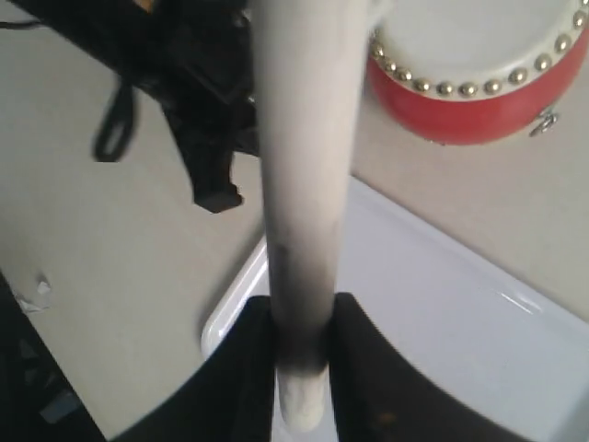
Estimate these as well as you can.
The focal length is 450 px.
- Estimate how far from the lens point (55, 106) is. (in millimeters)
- 487 millimeters
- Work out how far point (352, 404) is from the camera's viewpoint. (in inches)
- 3.2 inches
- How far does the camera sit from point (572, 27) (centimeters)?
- 23.6 centimeters
